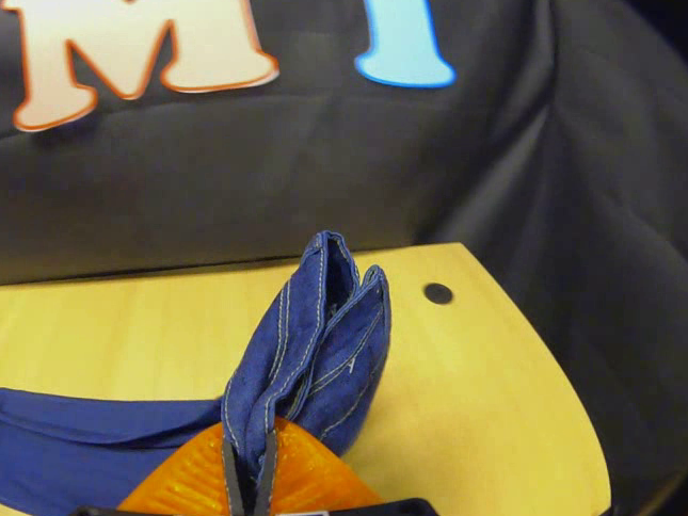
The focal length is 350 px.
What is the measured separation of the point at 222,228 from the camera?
0.512m

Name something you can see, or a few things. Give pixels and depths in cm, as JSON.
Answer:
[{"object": "legs", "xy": [34, 436], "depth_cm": 22.5}, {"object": "table", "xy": [505, 415], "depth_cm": 37.1}, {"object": "waist", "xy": [316, 341], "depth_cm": 14.5}]

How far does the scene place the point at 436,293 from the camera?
569mm

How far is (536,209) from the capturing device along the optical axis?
781mm

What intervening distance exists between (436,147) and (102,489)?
2.318ft

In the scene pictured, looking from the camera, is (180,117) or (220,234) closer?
(180,117)

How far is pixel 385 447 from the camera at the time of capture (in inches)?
13.12

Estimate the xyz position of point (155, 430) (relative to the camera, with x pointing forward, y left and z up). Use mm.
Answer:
(278, 186, -208)

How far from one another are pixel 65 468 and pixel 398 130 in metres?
0.680

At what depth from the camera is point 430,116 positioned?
50.9 cm

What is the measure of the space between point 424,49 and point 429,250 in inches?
16.74

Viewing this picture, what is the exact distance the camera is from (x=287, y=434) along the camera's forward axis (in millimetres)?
114

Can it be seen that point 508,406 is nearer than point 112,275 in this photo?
Yes

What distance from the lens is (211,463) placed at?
0.289 ft

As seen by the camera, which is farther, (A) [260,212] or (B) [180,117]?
(A) [260,212]

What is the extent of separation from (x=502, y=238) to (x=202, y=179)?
27.49 inches

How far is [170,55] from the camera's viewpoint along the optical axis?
0.321 meters

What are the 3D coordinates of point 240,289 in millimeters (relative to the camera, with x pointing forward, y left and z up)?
(531, 165, -57)
